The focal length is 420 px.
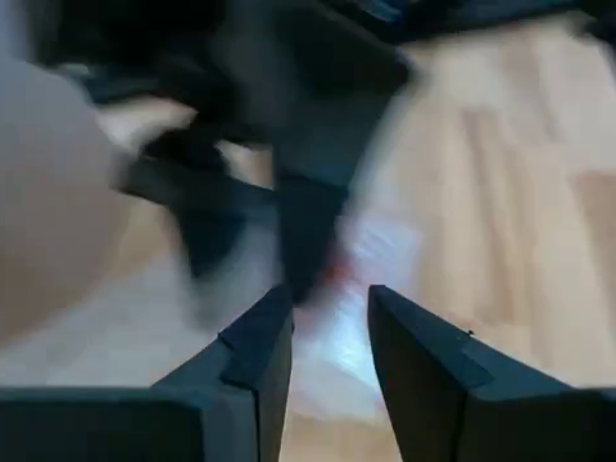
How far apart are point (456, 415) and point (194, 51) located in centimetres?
13.9

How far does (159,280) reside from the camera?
14.58 inches

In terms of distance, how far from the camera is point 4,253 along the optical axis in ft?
0.992

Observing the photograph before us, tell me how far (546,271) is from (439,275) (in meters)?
0.066

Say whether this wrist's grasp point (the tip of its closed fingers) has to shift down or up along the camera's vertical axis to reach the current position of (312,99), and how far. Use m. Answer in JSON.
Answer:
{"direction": "up", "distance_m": 0.061}

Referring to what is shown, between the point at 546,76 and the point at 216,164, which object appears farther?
the point at 546,76

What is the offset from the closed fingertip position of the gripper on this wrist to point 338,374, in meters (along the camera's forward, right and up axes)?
(0.162, 0.013, -0.074)

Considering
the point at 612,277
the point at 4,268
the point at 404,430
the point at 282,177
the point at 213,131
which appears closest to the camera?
the point at 404,430

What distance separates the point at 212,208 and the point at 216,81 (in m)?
0.054

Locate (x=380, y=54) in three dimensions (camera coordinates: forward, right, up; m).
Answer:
(0.125, 0.021, 0.053)

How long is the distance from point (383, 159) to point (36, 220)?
0.979 ft

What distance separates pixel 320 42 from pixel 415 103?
0.318 meters

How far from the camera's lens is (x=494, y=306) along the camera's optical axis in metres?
0.270

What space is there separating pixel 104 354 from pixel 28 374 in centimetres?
6.4

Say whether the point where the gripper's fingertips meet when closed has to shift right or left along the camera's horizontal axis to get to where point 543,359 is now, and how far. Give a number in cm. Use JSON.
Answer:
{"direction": "right", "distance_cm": 13.0}

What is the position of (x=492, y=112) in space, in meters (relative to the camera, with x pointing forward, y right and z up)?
(0.377, 0.165, 0.106)

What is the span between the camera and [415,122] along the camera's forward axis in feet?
1.304

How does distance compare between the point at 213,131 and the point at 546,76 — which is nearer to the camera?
the point at 213,131

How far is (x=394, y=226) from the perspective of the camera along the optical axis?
13.07 inches

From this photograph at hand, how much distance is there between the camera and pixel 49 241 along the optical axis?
1.124 ft

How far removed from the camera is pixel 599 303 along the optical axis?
0.253m

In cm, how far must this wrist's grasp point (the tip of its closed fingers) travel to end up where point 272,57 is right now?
7.4

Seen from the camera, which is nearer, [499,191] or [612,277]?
[612,277]

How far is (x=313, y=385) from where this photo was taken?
0.272m

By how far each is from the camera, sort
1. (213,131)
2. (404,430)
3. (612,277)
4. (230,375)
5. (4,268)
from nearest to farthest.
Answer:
(230,375)
(404,430)
(213,131)
(612,277)
(4,268)

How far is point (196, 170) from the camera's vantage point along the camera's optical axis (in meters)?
0.184

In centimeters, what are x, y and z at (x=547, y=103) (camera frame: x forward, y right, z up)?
(36.3, 20.6, 11.0)
